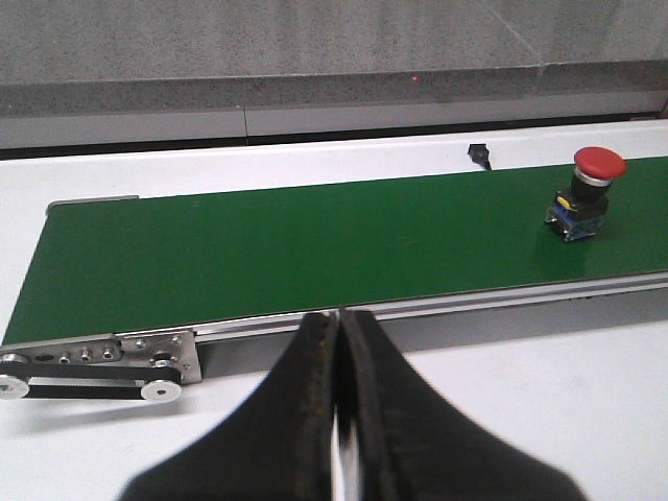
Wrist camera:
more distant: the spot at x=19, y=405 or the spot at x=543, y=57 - the spot at x=543, y=57
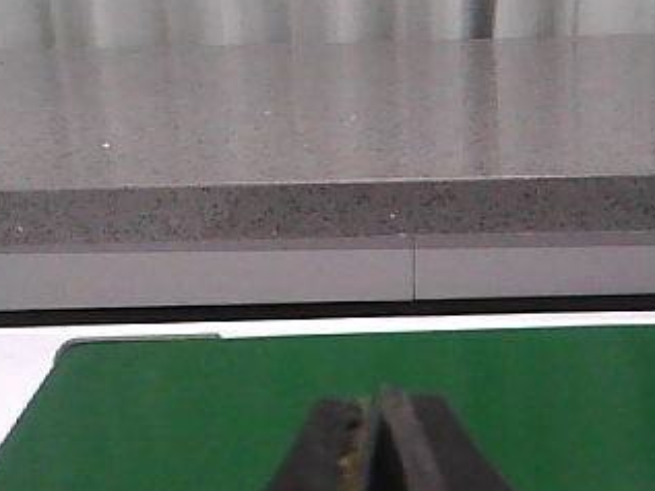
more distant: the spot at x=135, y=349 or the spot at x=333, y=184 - the spot at x=333, y=184
